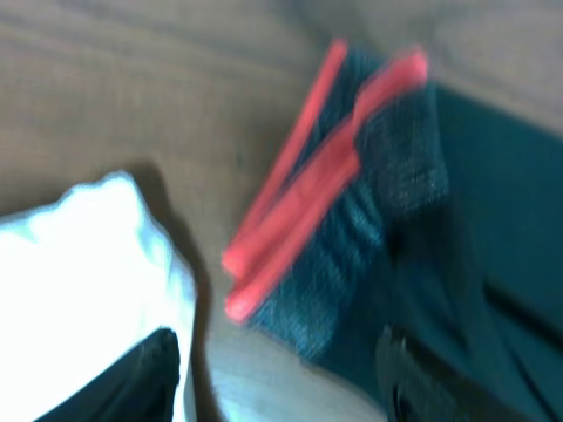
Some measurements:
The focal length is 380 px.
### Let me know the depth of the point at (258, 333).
The depth is 0.210 m.

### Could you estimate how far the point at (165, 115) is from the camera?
The depth is 0.226 m.

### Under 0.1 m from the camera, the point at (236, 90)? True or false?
False

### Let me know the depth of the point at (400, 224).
Estimated at 0.217 m.

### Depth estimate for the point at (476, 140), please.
Somewhere near 0.227 m.

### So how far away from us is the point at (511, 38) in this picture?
0.236 m from the camera.

